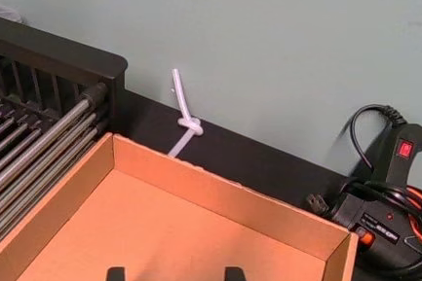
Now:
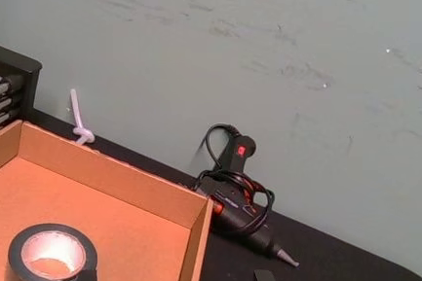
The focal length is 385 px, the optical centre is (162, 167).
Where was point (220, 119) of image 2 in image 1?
[373, 99]
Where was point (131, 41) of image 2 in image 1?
[239, 4]
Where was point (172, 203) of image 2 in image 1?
[301, 232]
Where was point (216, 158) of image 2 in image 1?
[364, 150]
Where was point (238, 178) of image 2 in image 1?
[398, 196]
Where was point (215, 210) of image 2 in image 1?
[363, 241]
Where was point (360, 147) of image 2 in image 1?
out of view
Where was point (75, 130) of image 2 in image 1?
[180, 122]
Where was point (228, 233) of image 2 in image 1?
[383, 273]
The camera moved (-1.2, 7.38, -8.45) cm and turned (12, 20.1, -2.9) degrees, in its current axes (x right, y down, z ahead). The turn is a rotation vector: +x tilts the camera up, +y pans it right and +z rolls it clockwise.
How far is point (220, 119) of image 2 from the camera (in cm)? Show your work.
Same point in image 1: (373, 99)
Lens distortion: small
Corrected for the turn = (373, 99) rotated by (-12, -20.1, 2.9) degrees = (220, 190)
Disparity in y = 190 - 119 = 71 px
Pixels from centre = 190 - 167 = 23 px
Depth = (focal length · move down - pixels from centre · move ahead) / disparity = (385 · 7.38 - 23 · (-8.45)) / 71 = (2841.3 - (-194.35)) / 71 = 3035.65 / 71 = 42.8 cm
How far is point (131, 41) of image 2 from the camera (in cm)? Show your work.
Same point in image 1: (239, 4)
Lens distortion: small
Corrected for the turn = (239, 4) rotated by (-12, -20.1, 2.9) degrees = (107, 95)
Disparity in y = 95 - 41 = 54 px
Pixels from centre = 95 - 167 = -72 px
Depth = (focal length · move down - pixels from centre · move ahead) / disparity = (385 · 7.38 - (-72) · (-8.45)) / 54 = (2841.3 - 608.4) / 54 = 2232.9 / 54 = 41.4 cm
